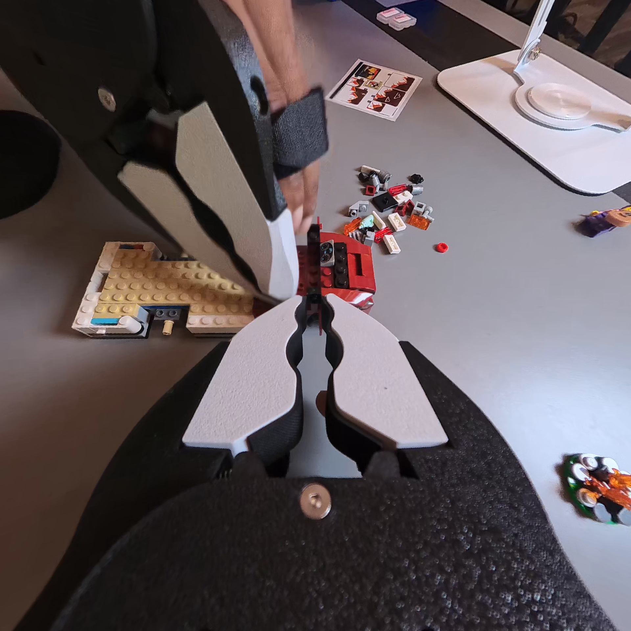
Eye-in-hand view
Operator: whats closer to the camera the surface at (321, 267) or the surface at (3, 146)
Robot: The surface at (321, 267).
Operator: 60 centimeters — is the surface at (427, 133) closer than that to the camera?
Robot: Yes.
Operator: Let me know the depth of the surface at (307, 313).
Robot: 15.2 centimeters.
Operator: For this image, determine the depth of the surface at (424, 229).
Robot: 21.7 centimeters.
Operator: Would the surface at (26, 353) be farther from the viewpoint than the surface at (575, 198)?
Robot: No.
Operator: Give an estimate of the distance between the surface at (424, 229) and the surface at (3, 146).
Robot: 35.7 centimeters.
